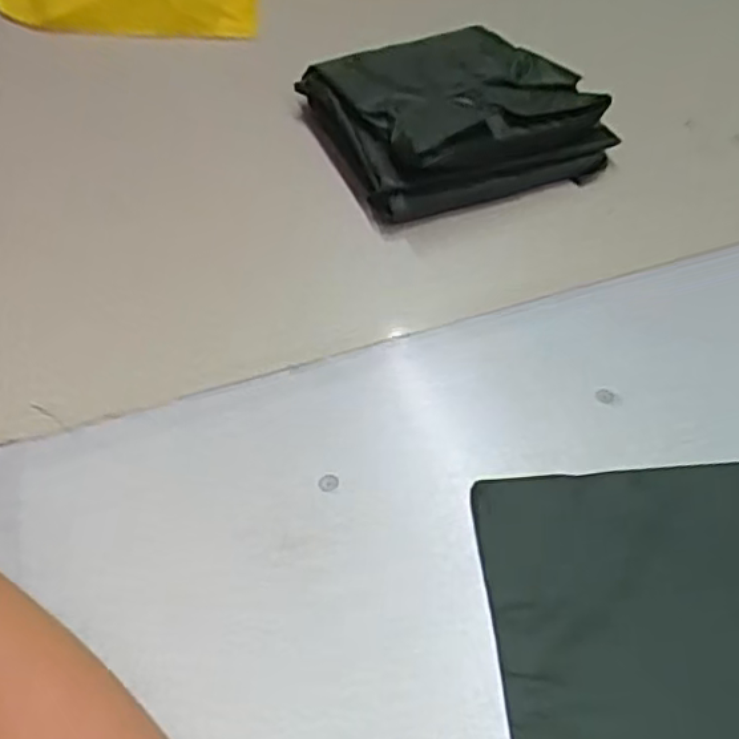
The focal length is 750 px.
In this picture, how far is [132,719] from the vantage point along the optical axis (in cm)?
26.8

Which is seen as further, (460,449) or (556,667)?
(460,449)

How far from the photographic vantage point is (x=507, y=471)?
52.9 centimetres

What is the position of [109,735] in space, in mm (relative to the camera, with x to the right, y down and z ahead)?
(-89, 126, 259)

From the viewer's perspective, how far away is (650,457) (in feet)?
1.742

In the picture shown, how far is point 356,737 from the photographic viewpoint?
0.415m

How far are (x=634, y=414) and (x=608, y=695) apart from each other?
213 millimetres

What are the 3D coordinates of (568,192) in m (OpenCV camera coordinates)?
(0.209, -0.186, 0.791)

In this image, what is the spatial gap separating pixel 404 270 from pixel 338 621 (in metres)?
0.748

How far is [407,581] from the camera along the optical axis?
47.7cm

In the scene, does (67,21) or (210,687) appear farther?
(67,21)

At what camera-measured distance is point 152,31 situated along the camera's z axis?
1078 mm

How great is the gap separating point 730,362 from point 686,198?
0.276 m

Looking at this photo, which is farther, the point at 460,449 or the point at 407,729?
the point at 460,449

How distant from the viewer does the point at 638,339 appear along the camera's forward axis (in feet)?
1.993

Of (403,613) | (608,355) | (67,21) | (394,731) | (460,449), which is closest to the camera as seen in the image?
(394,731)

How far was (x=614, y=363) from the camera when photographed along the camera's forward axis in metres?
0.597

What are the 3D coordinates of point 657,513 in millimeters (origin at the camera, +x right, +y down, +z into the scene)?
(190, 95, 497)

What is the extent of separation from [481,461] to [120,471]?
0.266 meters

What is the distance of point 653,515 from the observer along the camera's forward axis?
495 millimetres

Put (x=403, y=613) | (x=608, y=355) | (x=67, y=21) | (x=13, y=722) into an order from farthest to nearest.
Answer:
(x=67, y=21), (x=608, y=355), (x=403, y=613), (x=13, y=722)

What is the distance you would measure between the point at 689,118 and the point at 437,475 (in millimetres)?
564

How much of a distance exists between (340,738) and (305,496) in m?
0.165
